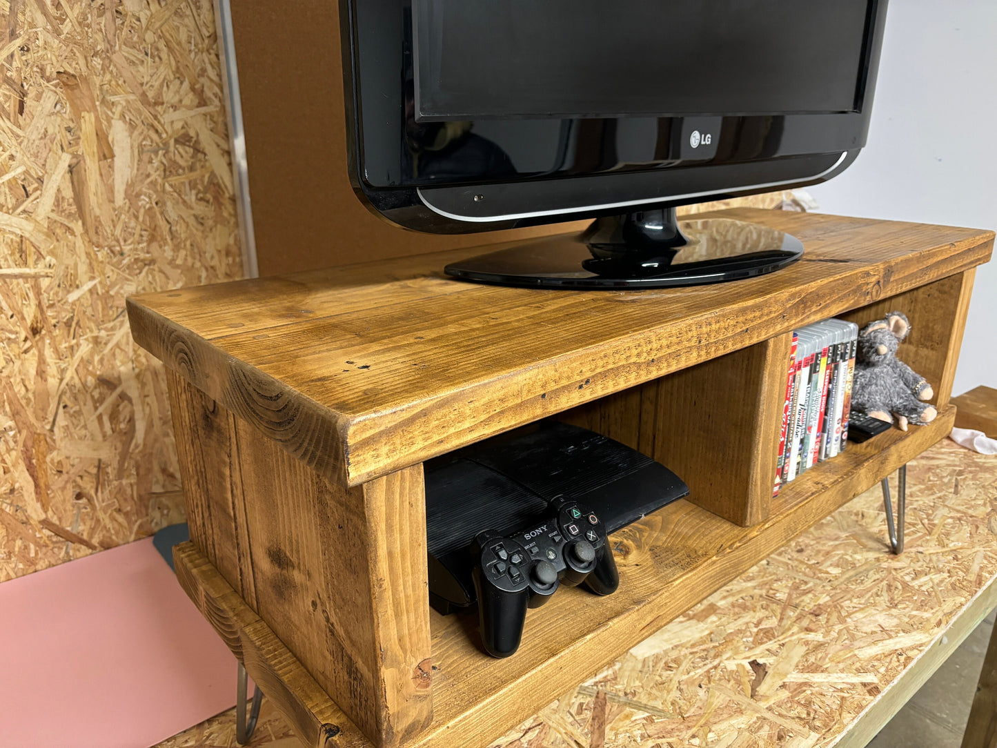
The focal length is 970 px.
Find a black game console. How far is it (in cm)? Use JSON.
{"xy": [526, 506], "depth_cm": 96.3}
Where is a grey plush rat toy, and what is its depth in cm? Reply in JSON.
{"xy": [889, 376], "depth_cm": 128.2}
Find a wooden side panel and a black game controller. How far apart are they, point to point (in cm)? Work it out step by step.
Wooden side panel: at (210, 483), depth ≈ 91.3 cm
Black game controller: at (537, 570), depth ≈ 84.3 cm
Difference in the image plane ≈ 31.3 cm
Depth difference = 91.3 − 84.3 = 7.0 cm
Straight-line distance = √(difference in the image plane² + depth difference²) = √(31.3² + 7.0²) = 32.1 cm
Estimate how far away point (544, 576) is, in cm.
84.2
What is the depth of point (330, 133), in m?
1.358
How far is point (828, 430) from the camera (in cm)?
120.1
